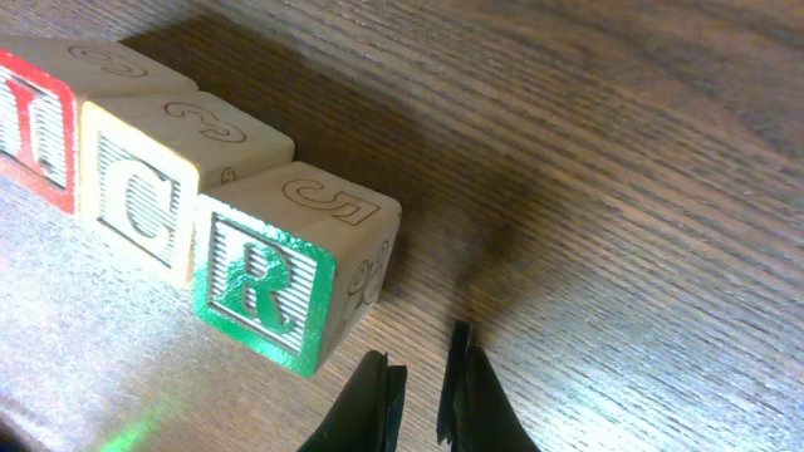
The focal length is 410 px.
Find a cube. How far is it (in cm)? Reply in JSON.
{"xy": [173, 145], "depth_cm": 7.4}
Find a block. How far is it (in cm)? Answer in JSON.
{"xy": [297, 227], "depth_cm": 7.2}
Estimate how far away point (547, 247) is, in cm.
8.4
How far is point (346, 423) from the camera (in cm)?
6.1
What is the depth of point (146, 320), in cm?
14.7
